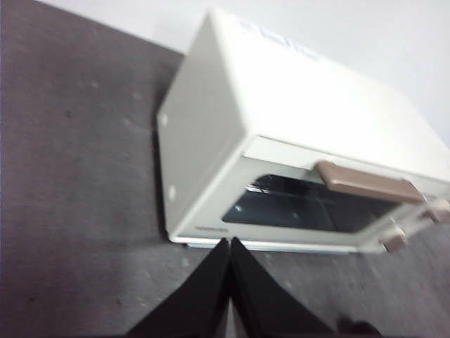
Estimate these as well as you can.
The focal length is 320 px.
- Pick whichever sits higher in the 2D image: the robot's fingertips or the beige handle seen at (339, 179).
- The beige handle seen at (339, 179).
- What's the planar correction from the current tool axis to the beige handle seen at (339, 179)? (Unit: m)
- 0.093 meters right and 0.033 meters down.
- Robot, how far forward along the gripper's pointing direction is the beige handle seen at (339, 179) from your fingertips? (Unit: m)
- ~0.150 meters.
